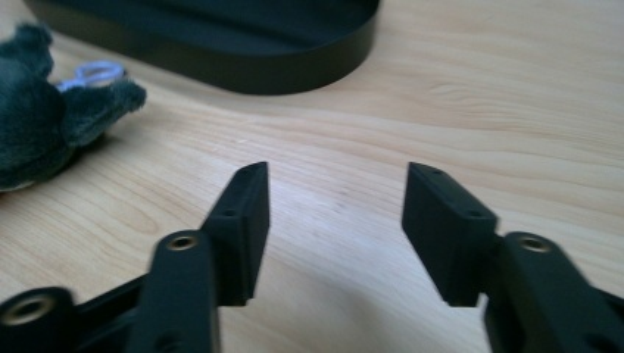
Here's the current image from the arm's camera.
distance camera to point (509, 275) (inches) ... 2.5
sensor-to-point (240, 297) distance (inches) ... 3.0
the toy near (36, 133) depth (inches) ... 5.6
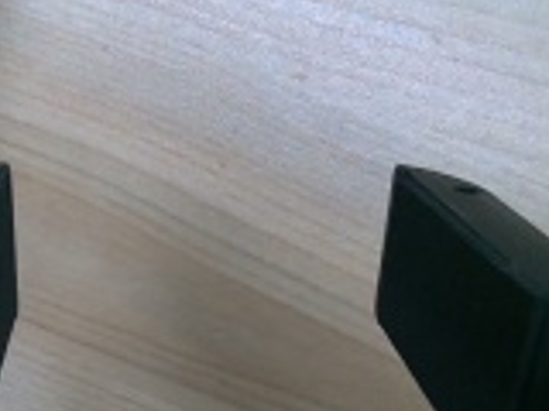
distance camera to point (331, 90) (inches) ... 5.9
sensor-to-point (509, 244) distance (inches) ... 3.4
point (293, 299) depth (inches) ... 5.7
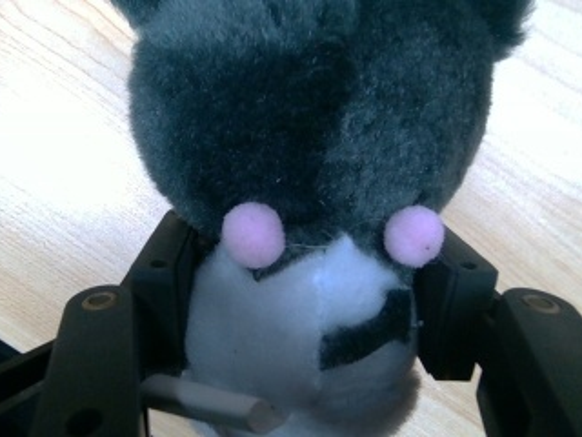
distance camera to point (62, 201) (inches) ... 6.5
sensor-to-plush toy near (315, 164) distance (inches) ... 2.2
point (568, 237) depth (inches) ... 6.7
